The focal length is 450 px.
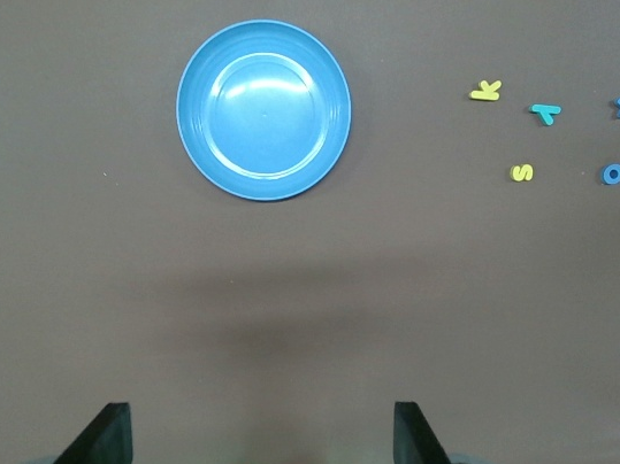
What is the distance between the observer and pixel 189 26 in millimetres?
503

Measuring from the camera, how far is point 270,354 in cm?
57.6

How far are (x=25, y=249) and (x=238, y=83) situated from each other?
0.333 metres

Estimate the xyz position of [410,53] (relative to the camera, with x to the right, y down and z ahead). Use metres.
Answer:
(0.115, -0.206, 0.523)

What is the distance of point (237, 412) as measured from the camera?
23.12 inches

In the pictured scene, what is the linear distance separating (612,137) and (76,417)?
0.773 meters

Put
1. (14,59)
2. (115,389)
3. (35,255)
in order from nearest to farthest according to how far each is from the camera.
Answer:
(14,59) < (35,255) < (115,389)

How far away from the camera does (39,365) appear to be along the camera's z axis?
56.1cm

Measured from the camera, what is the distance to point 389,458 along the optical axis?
2.007ft

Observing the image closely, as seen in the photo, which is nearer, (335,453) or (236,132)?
(236,132)

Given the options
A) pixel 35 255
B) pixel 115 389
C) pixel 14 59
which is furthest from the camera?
pixel 115 389

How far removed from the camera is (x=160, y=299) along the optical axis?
1.821ft

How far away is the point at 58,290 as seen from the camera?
54.6cm

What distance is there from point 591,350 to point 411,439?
0.597 meters

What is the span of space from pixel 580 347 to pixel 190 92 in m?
0.594

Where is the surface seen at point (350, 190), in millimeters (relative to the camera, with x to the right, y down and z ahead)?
(48, -51, 546)

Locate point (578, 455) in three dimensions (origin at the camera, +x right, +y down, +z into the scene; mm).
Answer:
(376, 314, 627)

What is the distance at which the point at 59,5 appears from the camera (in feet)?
1.610

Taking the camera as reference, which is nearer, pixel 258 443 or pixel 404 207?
pixel 404 207

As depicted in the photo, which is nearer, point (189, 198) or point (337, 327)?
point (189, 198)

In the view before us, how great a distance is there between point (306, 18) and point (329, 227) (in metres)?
0.242

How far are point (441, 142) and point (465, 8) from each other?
151 millimetres

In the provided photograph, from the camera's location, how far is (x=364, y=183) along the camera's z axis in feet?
1.790
